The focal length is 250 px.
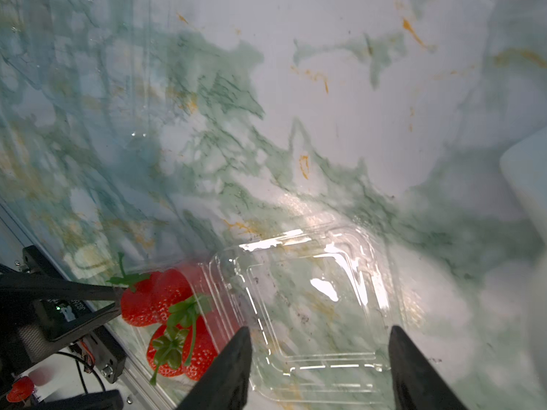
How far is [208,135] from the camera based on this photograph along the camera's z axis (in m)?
0.16

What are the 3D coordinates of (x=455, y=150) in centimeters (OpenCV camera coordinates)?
(7.4, -2.1, 8.8)

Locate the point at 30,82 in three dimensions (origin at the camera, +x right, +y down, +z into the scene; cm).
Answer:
(-21.2, -10.1, 25.5)

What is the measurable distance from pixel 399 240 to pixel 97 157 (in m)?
0.24

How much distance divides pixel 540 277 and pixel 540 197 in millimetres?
31

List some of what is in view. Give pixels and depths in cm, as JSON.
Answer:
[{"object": "hinged lid", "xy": [313, 309], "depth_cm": 14.8}]

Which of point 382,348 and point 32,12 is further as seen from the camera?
point 32,12

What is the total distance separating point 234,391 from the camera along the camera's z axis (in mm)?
82

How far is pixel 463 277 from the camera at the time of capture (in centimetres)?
9.8

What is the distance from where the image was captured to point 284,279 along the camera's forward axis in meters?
0.15

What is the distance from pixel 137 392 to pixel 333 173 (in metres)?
0.37

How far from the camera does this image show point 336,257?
0.428 ft

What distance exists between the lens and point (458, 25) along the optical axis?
0.257 feet

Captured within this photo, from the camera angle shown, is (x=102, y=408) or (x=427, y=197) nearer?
(x=427, y=197)

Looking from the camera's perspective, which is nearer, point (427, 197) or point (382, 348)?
point (427, 197)

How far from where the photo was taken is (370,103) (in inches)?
3.99

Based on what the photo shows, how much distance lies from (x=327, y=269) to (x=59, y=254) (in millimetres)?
344

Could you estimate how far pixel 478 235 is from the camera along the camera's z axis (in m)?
0.09
